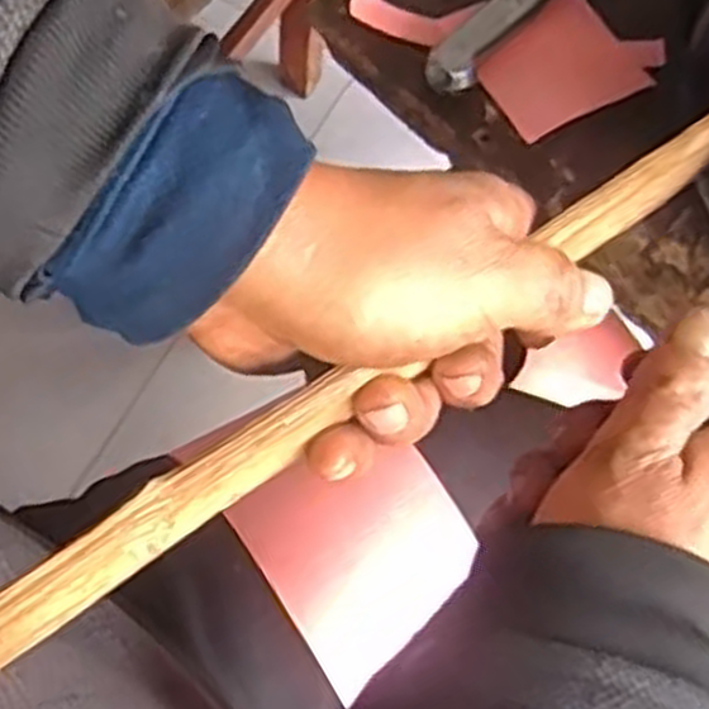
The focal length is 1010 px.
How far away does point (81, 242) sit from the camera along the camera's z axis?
0.26 meters

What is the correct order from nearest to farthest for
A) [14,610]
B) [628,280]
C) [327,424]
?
[14,610]
[327,424]
[628,280]

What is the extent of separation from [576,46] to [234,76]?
0.28m

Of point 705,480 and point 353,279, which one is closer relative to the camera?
point 353,279

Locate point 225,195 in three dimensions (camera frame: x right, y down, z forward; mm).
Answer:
(-33, -40, 252)

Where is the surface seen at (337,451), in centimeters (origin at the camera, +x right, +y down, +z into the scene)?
(-0.6, 2.9, 31.0)

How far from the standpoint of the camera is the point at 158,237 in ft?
0.84

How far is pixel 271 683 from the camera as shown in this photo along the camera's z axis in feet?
1.56

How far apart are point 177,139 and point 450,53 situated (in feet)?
0.78

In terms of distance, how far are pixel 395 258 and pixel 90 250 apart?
0.08 metres

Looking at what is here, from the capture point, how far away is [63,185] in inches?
9.44

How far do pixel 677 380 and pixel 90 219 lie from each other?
0.20 meters

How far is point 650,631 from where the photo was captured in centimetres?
31.3

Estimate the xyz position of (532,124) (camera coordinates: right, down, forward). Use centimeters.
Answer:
(7.9, -10.5, 47.4)

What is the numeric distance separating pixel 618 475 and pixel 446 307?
0.315 feet

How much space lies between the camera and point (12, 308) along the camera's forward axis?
1.05 meters

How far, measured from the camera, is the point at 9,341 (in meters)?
1.06

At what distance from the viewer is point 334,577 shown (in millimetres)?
475

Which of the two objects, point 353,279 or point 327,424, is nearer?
point 353,279

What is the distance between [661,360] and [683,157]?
2.78 inches

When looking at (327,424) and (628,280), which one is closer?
(327,424)

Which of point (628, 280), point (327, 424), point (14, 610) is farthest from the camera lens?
point (628, 280)

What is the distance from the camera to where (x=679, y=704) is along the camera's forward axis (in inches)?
12.05
